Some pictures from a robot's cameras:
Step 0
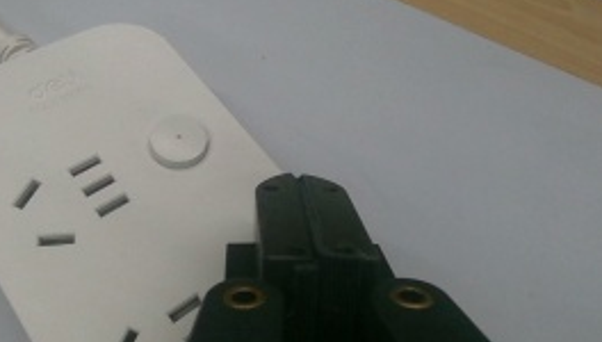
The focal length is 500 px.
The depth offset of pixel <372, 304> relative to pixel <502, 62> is -14 centimetres.
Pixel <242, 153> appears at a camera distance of 12 centimetres.
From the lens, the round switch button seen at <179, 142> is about 12 centimetres away.
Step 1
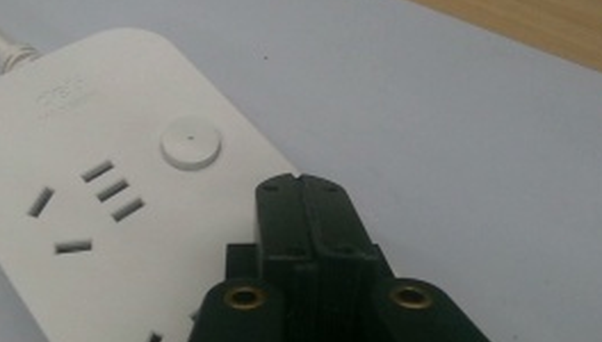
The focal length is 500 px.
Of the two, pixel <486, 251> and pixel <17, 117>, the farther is pixel <486, 251>.
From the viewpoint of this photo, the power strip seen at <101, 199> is 11 centimetres away.
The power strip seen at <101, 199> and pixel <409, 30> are 15 centimetres apart.
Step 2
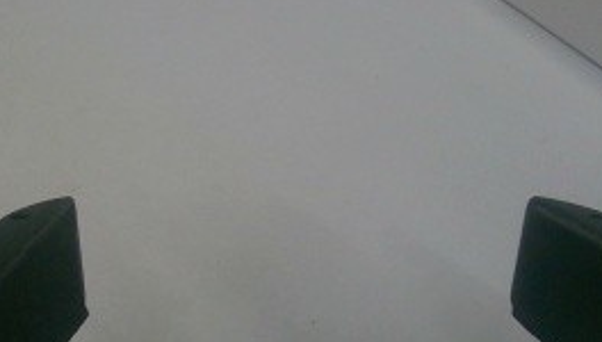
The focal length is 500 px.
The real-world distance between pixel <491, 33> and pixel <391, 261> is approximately 14 centimetres.
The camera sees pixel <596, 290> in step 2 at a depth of 8 centimetres.
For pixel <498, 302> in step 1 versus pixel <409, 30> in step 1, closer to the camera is pixel <498, 302> in step 1.
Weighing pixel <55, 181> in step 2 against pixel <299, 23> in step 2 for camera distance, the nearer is pixel <55, 181> in step 2.
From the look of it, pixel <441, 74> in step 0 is 20 centimetres from the camera.
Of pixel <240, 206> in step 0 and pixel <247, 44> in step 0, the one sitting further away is pixel <247, 44> in step 0.
